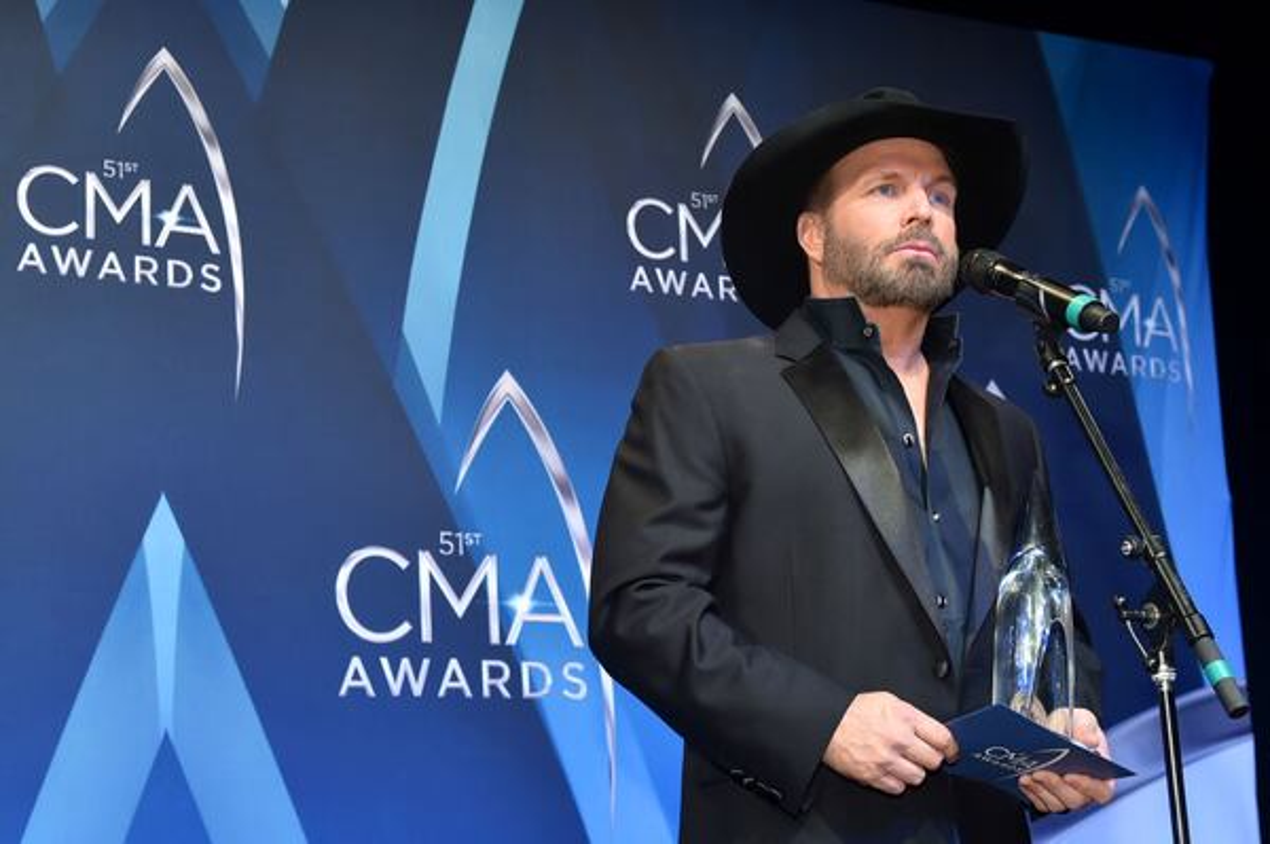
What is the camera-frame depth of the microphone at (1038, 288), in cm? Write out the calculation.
Edges: (961, 260), (1119, 330)
True span parallel to the image plane ≈ 24.4 cm
Span in the image = √((1119 - 961)² + (330 - 260)²) = 173 px
Focal length ≈ 1900 px
Distance = focal length × true span / span in the image = 1900 × 24.4 / 173 = 268.0 cm
